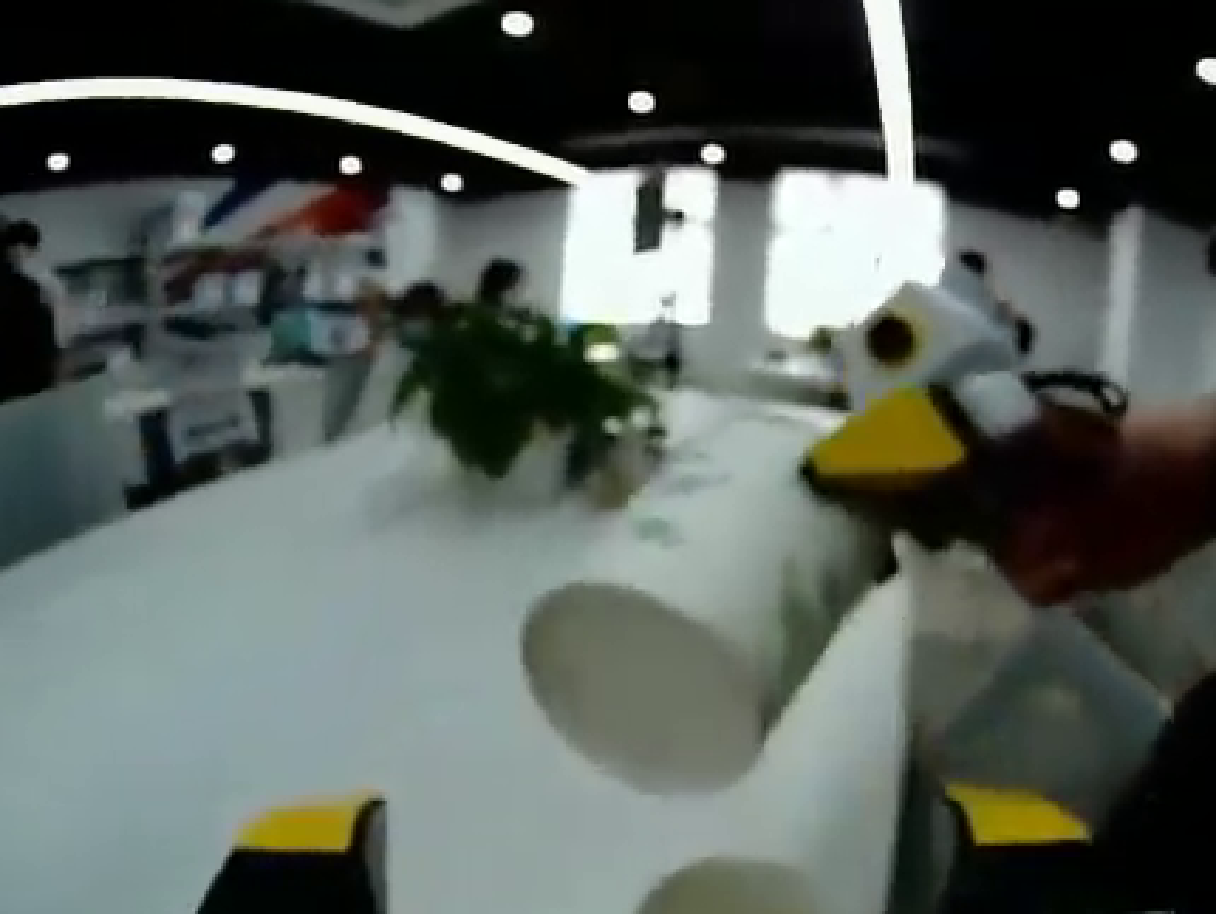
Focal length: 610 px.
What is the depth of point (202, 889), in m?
0.242
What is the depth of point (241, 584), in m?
0.596
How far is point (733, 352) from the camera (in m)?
5.157
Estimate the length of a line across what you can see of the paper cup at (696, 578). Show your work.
Real span ≈ 4.7 cm
Edge pixels: (624, 513), (803, 674)
Span in the image = √((803 − 624)² + (674 − 513)²) = 241 px
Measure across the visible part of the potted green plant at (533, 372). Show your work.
Real span ≈ 23.0 cm
Edge pixels: (511, 469), (546, 317)
Span in the image = √((546 − 511)² + (469 − 317)²) = 156 px
